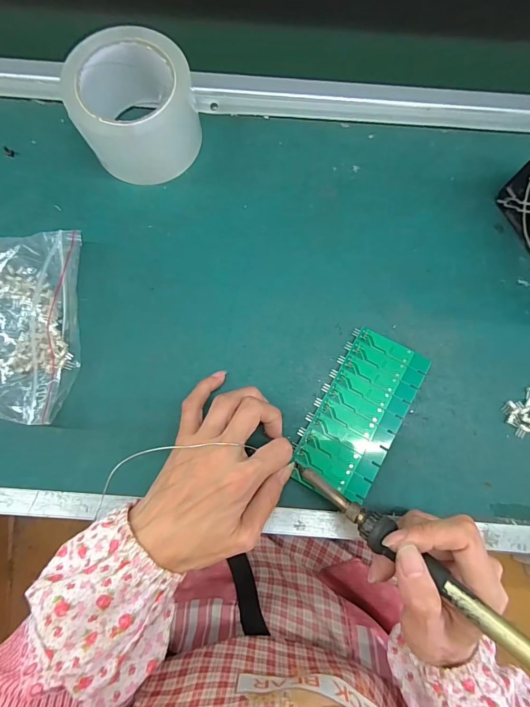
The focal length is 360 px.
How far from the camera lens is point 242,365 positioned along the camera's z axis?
30.6cm

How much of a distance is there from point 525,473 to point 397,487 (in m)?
0.11

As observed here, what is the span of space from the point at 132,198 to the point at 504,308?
36.0 centimetres

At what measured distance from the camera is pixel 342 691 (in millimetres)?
243

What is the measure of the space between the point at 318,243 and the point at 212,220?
102 mm

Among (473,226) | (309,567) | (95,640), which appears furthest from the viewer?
(309,567)

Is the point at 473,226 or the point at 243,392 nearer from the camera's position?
the point at 243,392

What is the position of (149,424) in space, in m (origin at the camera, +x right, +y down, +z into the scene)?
(-0.096, 0.059, 0.296)

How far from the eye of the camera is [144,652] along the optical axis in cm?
23.9

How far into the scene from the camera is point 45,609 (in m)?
0.21

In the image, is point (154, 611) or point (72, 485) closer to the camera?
point (154, 611)

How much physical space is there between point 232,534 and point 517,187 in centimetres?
37.0

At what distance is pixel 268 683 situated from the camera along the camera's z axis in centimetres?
24.5

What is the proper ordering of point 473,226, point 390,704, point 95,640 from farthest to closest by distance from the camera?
point 473,226
point 390,704
point 95,640

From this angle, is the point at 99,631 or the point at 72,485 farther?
the point at 72,485

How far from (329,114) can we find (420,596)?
413 millimetres

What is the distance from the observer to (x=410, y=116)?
35.9cm

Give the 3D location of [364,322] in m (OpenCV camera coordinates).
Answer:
(0.088, -0.027, 0.314)

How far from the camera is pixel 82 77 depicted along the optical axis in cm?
29.6

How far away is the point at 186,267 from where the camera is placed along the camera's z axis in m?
0.32

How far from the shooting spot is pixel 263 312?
315 mm

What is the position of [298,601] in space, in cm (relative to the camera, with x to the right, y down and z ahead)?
(3.4, 25.7, 36.9)

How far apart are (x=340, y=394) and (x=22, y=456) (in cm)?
26.6
